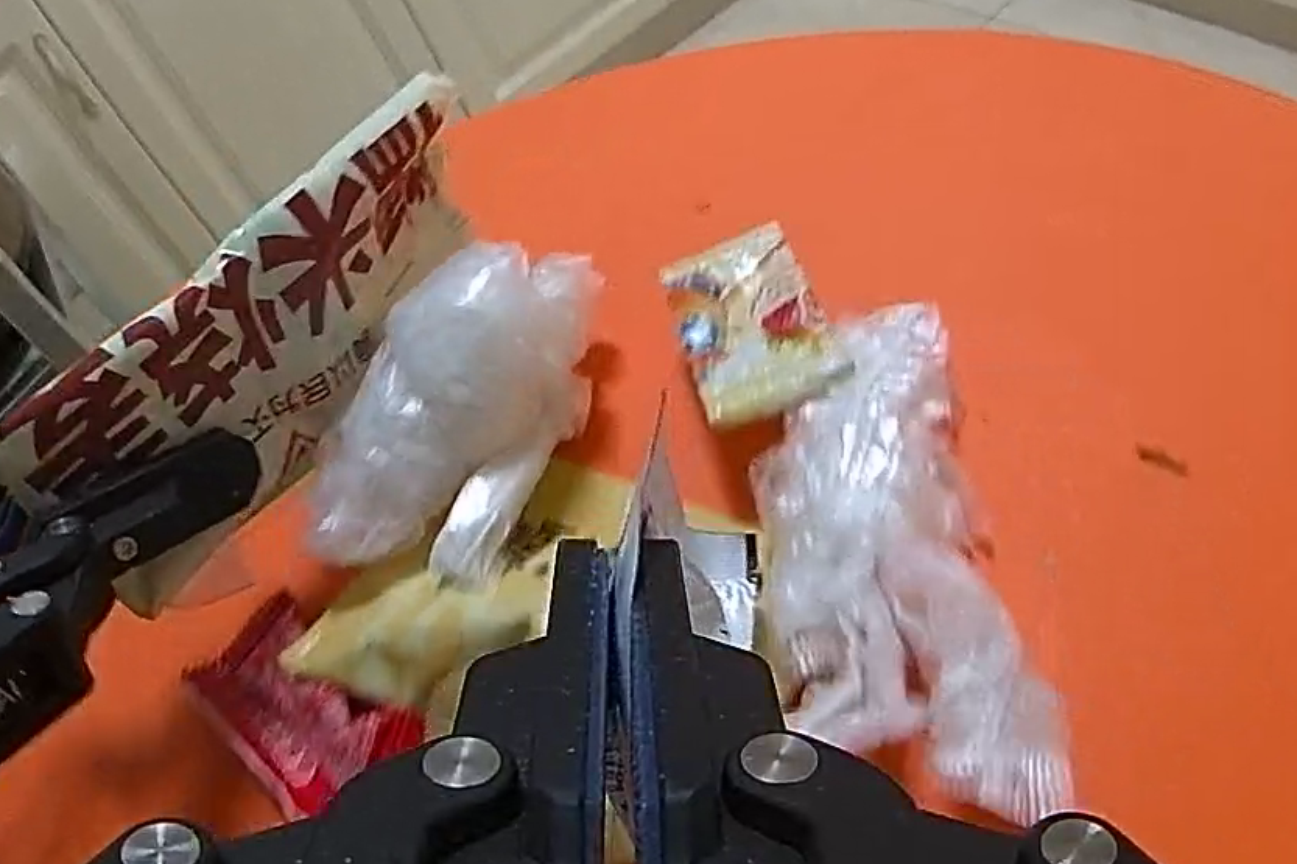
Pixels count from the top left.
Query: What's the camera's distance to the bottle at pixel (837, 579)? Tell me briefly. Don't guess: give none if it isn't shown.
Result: none
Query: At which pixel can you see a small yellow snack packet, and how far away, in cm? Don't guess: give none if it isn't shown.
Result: (757, 326), 20.7 centimeters
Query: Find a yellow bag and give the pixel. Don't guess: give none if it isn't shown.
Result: (430, 621)
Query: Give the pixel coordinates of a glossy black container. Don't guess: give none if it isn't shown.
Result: none
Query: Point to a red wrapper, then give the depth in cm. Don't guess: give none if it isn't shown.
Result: (290, 715), 18.9 centimeters
